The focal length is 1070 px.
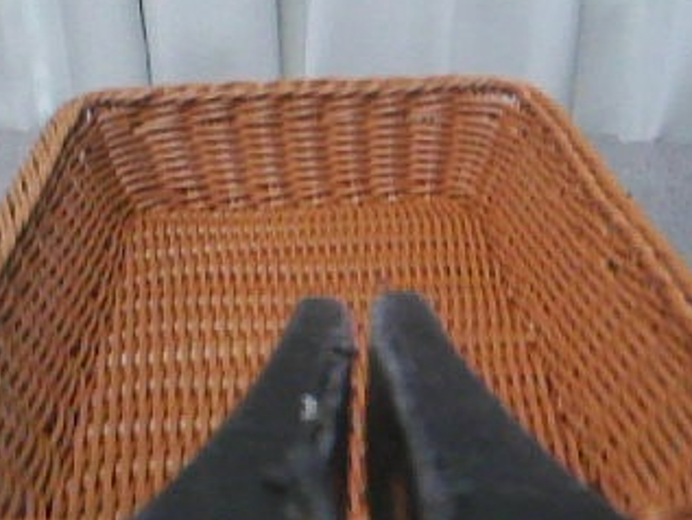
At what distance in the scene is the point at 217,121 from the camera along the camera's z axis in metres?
0.534

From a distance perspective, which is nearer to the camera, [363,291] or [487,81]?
[363,291]

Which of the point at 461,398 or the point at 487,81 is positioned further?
the point at 487,81

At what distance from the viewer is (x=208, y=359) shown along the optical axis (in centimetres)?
41.2

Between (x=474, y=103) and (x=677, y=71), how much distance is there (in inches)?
7.07

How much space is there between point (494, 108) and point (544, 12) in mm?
138

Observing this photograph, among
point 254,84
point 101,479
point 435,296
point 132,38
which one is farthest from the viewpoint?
point 132,38

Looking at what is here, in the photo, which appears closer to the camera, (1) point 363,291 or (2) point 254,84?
(1) point 363,291

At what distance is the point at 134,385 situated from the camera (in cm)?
39.6

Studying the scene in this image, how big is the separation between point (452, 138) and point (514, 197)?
6.3 centimetres

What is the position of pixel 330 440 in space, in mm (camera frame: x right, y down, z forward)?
(-1, 13, 82)

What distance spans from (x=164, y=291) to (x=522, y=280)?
0.150m

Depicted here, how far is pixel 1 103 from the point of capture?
0.668 m

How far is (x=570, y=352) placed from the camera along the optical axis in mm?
394

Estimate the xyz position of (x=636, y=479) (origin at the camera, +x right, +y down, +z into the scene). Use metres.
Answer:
(0.087, 0.065, 0.335)

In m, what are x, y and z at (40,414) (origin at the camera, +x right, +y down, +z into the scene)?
(-0.099, 0.049, 0.359)

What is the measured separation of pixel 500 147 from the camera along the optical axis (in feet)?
1.736

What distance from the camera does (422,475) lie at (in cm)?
7.7

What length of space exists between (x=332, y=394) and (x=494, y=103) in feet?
1.514

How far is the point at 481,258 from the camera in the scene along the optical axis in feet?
1.593

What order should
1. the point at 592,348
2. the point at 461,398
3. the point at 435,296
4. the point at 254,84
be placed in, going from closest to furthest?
the point at 461,398 < the point at 592,348 < the point at 435,296 < the point at 254,84

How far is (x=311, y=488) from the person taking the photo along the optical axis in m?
0.075

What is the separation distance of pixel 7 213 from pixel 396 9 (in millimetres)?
314
